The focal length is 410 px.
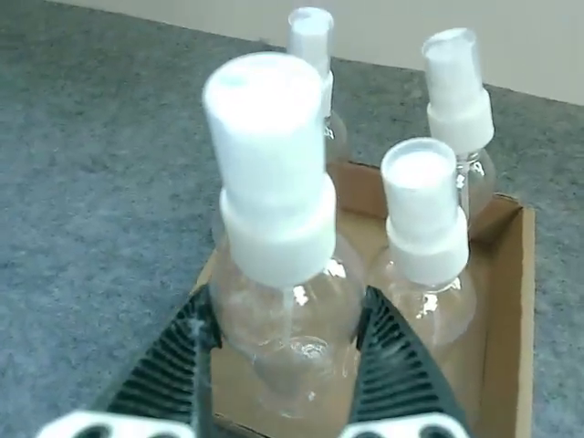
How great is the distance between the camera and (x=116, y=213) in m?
0.277

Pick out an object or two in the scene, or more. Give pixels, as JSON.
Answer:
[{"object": "bottle", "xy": [275, 237]}]

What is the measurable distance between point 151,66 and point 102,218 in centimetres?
17.7

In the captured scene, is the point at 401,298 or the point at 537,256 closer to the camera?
the point at 401,298

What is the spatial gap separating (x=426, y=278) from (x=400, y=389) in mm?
46

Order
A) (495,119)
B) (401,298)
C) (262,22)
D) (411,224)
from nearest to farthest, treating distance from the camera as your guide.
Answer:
(411,224) < (401,298) < (495,119) < (262,22)

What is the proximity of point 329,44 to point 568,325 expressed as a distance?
19.2 cm

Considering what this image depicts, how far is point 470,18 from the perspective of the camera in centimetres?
32.0

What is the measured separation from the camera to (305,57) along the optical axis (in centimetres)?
15.8

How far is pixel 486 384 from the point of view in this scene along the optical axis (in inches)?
7.76

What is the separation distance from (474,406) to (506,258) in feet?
0.255

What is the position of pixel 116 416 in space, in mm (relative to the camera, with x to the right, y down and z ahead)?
(-33, 35, 74)

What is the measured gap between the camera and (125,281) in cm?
24.5

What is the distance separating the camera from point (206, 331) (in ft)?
0.334

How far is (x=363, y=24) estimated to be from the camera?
35.4cm

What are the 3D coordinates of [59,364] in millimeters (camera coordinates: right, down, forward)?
(-128, 76, 216)

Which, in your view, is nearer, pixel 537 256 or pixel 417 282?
pixel 417 282

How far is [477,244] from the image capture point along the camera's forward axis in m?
0.250
